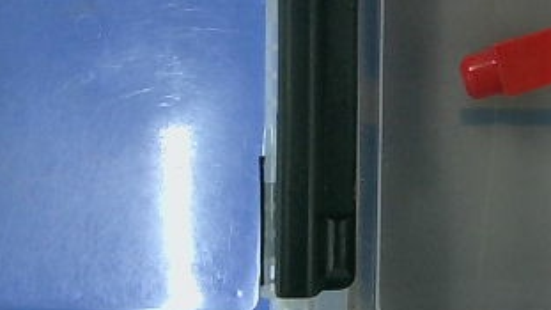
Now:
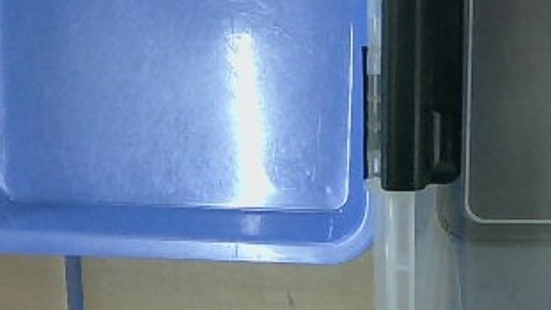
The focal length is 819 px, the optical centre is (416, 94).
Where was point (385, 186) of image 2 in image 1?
[279, 294]
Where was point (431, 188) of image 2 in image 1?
[329, 293]
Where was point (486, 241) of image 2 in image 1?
out of view
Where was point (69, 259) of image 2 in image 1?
out of view
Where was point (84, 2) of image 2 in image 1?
out of view
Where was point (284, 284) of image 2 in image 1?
out of view
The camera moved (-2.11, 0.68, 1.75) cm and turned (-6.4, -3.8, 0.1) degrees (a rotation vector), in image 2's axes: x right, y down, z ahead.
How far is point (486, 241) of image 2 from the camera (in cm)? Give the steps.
In image 1: out of view, so can't triangulate
Estimated depth ~ 50.2 cm
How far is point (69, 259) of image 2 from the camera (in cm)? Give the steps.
In image 1: out of view, so can't triangulate
Estimated depth ~ 50.5 cm
